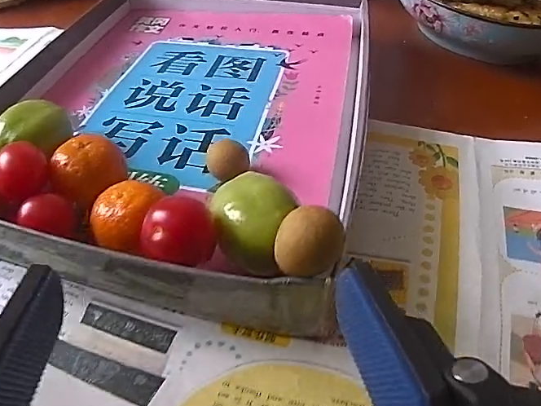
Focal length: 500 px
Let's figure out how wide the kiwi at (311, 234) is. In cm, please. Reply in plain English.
Just about 2.5 cm.
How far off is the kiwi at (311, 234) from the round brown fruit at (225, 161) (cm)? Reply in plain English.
Somewhere around 9.4 cm.
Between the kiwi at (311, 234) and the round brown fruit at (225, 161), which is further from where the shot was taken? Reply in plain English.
The round brown fruit sits farther back.
